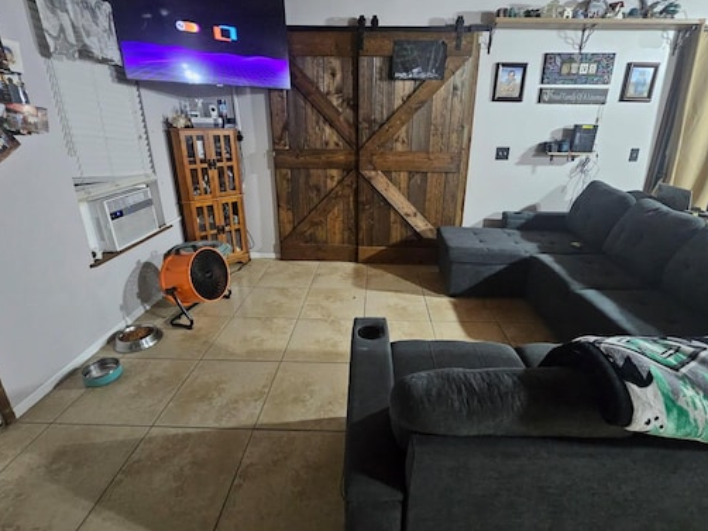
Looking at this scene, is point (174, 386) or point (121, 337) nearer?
point (174, 386)

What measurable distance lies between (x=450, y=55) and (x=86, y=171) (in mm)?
2872

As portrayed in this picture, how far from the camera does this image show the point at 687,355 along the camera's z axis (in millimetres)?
846

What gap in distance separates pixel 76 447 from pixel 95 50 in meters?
2.17

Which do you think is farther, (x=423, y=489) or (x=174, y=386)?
(x=174, y=386)

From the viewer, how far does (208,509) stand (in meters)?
1.47

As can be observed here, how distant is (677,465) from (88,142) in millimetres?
3026

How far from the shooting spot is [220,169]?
10.7ft

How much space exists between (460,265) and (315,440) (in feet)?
5.66

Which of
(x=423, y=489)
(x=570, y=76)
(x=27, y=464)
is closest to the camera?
(x=423, y=489)

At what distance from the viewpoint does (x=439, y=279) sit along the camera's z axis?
11.0 ft

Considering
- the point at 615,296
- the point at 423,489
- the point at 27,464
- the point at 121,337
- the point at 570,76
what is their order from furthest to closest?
the point at 570,76 > the point at 121,337 > the point at 615,296 > the point at 27,464 > the point at 423,489

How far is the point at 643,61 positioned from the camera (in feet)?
9.33

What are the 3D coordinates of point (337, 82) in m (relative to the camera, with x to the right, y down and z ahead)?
(-0.13, -1.68, 3.17)

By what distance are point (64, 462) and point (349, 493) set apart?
4.75ft

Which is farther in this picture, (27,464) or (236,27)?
(236,27)

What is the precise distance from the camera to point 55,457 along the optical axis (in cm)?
173

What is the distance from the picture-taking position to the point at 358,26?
2.94m

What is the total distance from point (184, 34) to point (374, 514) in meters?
3.03

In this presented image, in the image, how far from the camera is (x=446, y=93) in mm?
3111

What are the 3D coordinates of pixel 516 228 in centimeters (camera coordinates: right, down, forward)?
(154, -36, 328)

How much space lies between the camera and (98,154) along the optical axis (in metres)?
2.35

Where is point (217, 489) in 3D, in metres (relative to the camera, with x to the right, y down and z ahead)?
(-0.52, 0.87, 1.54)
